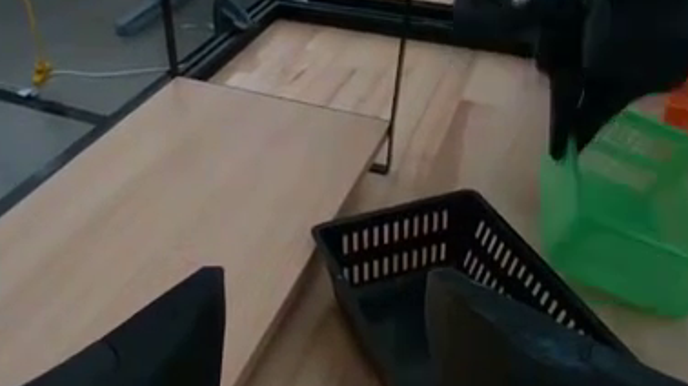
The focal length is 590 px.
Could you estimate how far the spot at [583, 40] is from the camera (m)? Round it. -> 0.33
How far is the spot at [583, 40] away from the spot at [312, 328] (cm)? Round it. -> 22
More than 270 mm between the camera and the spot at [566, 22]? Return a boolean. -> true
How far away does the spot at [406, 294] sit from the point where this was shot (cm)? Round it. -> 38
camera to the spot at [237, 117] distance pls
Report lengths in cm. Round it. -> 46
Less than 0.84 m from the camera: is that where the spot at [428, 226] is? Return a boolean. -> true
